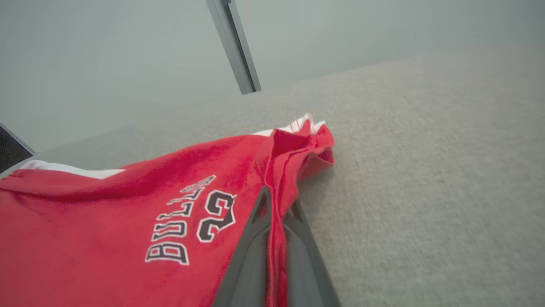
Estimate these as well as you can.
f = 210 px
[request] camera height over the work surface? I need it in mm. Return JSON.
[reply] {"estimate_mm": 111}
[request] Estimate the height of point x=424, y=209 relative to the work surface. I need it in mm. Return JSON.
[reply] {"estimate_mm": 0}
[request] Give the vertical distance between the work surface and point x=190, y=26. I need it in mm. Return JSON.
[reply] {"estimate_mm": 69}
